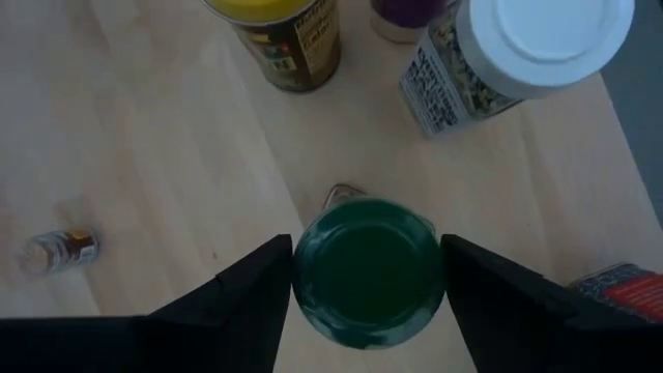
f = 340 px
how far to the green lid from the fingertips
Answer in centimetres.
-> 2.2 cm
